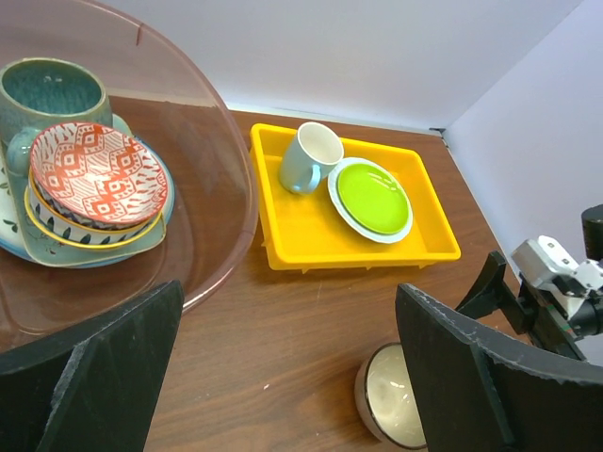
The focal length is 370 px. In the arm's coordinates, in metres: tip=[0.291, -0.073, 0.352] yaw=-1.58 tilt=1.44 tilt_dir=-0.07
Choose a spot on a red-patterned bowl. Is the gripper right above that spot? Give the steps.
Red-patterned bowl: at (95, 169)
Going straight down, the gripper lands at: (168, 403)
Gap right in the image ≈ -0.128 m
Gap up in the image ≈ 0.201 m
Image right, in the arm's axes = (cos(yaw), sin(yaw)) = (cos(-1.58), sin(-1.58)) = (-0.009, -1.000)
Image up, in the arm's axes = (-sin(yaw), cos(yaw)) = (1.000, -0.009)
Move = gap right · image right + gap up · image up = -0.128 · (-0.009, -1.000) + 0.201 · (1.000, -0.009) = (0.202, 0.126) m
New position = tip + move = (0.291, -0.073) + (0.202, 0.126) = (0.493, 0.053) m
Distance to move = √(0.202² + 0.126²) = 0.238 m
Lined up (within 0.02 m)? 0.238 ≥ 0.02, so no
